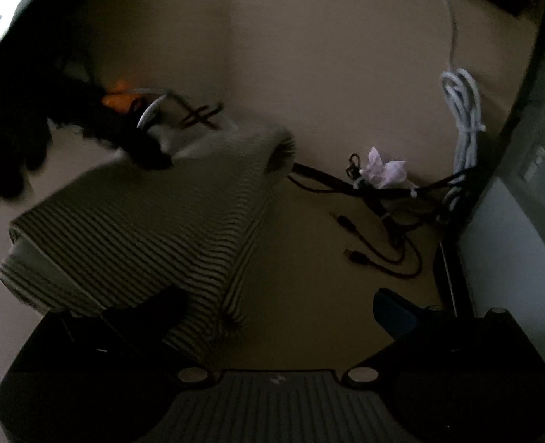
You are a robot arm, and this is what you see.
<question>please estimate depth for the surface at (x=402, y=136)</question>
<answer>28.9cm.</answer>
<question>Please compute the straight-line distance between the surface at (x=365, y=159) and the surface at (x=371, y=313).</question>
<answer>18.2cm.</answer>
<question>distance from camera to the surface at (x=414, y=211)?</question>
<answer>30.4cm.</answer>
